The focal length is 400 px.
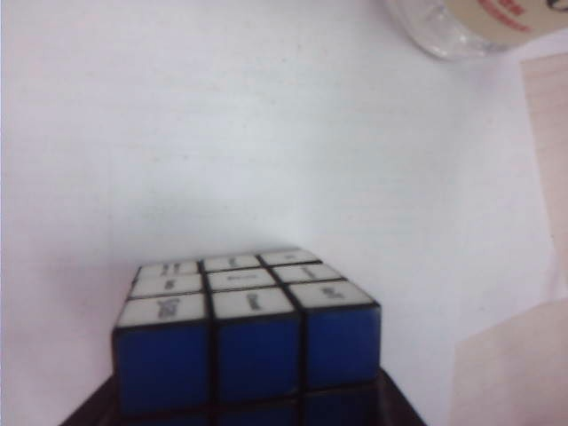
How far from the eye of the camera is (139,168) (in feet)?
0.407

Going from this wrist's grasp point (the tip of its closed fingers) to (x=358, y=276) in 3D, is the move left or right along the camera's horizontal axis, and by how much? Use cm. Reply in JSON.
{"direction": "right", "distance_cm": 3.4}

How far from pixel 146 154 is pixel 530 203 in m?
0.153

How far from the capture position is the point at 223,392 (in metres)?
0.082

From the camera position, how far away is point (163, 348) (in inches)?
3.09

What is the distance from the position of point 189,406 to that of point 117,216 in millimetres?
66

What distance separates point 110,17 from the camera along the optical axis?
0.117 metres

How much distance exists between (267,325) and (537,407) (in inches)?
6.87

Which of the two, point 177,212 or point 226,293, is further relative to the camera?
point 177,212

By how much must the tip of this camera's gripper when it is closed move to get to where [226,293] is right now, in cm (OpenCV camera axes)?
(-0.6, -1.9, 0.3)

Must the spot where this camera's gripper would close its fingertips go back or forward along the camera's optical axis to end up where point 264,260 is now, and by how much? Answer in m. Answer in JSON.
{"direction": "forward", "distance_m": 0.035}

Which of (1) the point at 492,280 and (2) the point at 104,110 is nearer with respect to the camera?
(2) the point at 104,110

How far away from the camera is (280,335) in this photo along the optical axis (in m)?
0.084

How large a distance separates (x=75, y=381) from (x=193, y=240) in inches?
2.23

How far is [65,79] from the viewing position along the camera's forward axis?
0.115m

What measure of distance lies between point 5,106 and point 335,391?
4.52 inches

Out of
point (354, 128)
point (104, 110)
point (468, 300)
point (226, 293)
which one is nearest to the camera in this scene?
point (226, 293)

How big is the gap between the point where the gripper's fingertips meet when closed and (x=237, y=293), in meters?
0.019

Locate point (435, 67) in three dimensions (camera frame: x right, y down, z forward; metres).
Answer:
(0.053, -0.054, 0.149)

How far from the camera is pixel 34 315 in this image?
0.397 ft

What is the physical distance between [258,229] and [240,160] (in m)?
0.024

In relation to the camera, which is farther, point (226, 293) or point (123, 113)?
point (123, 113)

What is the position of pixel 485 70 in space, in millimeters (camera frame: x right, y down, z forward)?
(74, -55, 156)

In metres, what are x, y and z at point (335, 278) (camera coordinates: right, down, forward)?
(0.012, 0.017, 0.110)

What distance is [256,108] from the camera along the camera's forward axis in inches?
5.20

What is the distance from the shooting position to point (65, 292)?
123 millimetres

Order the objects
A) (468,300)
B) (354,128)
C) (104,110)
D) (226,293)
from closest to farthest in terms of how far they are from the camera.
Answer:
(226,293) → (104,110) → (354,128) → (468,300)
